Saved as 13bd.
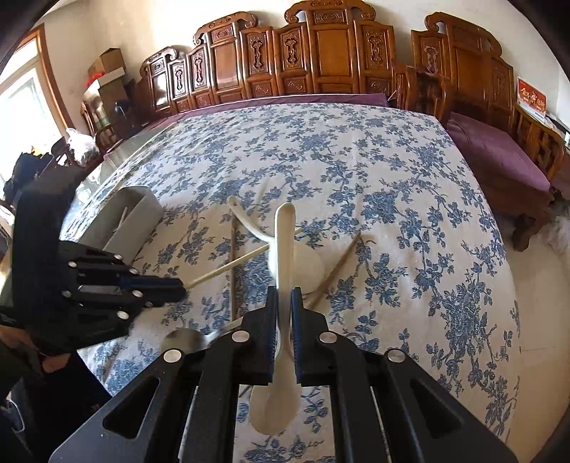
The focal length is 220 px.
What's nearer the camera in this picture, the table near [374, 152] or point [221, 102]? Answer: The table near [374, 152].
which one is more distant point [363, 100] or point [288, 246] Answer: Point [363, 100].
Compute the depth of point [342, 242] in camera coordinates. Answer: About 239 mm.
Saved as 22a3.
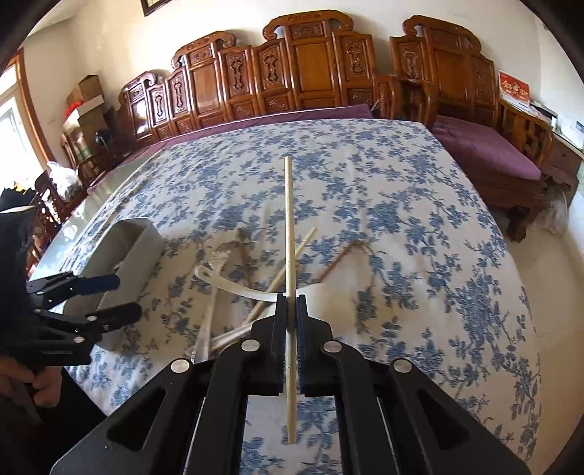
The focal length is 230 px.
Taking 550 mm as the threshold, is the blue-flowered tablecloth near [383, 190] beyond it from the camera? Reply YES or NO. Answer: NO.
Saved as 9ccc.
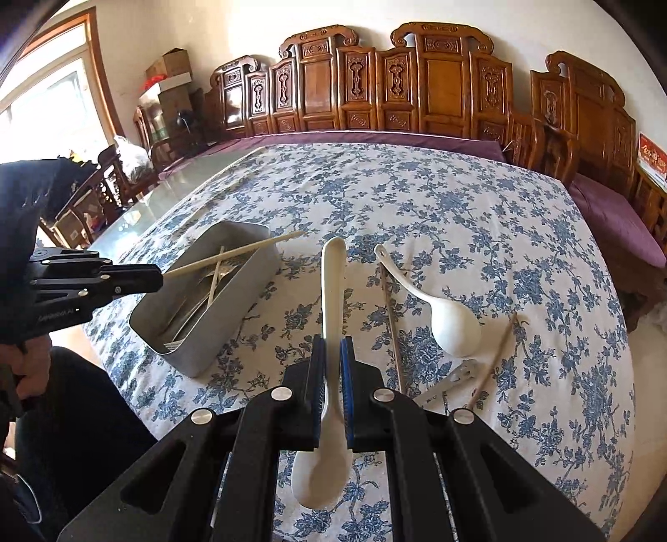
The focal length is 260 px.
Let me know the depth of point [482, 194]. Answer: About 415 mm.
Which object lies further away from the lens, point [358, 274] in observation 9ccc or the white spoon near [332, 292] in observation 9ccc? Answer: Point [358, 274] in observation 9ccc.
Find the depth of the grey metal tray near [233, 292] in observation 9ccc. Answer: About 267 mm.
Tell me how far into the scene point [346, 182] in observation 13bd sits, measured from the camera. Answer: About 304 mm.
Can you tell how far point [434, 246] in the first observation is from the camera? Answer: About 212 mm.
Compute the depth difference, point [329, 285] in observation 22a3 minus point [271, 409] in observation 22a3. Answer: About 76 mm.
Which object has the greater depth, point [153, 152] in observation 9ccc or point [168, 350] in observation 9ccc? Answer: Point [153, 152] in observation 9ccc.
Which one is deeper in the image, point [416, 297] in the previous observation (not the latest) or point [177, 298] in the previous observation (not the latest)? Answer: Point [177, 298] in the previous observation (not the latest).
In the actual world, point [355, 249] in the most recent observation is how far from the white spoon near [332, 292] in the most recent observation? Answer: About 222 mm.
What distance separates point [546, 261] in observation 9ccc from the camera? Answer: About 279 mm.
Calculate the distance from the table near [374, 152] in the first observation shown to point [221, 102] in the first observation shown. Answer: About 1367 mm.
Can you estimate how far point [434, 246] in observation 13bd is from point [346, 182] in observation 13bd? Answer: About 155 mm.
